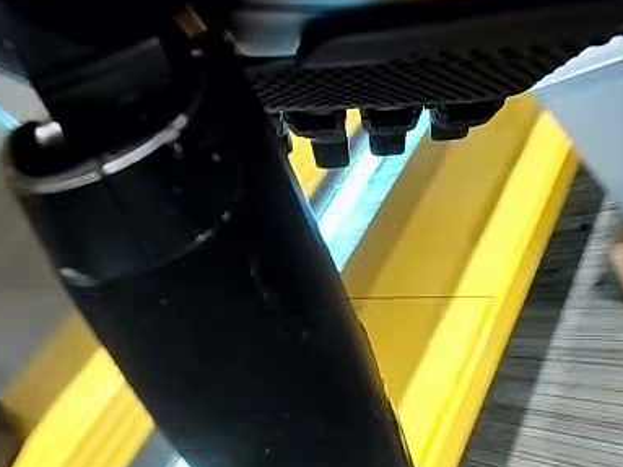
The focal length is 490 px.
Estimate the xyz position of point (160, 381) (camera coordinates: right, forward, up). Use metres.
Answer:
(-0.020, 0.063, -0.019)

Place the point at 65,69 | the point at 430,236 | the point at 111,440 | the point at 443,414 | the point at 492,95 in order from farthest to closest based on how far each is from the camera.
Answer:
the point at 430,236
the point at 443,414
the point at 111,440
the point at 492,95
the point at 65,69

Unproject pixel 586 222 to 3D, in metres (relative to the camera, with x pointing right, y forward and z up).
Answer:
(0.478, 0.835, 0.020)

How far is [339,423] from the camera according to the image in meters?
0.071

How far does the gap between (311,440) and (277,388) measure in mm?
11

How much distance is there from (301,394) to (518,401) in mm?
728

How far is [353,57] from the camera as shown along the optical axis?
0.059 metres

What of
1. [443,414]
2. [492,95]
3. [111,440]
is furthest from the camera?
[443,414]

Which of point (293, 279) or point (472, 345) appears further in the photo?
point (472, 345)

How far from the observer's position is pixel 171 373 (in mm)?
63

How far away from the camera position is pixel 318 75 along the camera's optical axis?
67mm

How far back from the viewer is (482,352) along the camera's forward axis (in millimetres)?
560

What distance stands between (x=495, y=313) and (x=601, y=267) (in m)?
0.286

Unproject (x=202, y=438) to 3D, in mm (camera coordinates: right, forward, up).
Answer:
(-15, 67, -29)

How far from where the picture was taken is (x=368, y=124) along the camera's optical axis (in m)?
0.122

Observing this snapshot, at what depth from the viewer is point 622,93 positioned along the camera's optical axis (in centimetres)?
37.2

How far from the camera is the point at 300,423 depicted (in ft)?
0.225

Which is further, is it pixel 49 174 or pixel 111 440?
pixel 111 440

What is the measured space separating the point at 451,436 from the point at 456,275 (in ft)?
0.736

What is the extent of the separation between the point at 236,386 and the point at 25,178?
0.035 meters

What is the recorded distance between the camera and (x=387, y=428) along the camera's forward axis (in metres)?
0.077
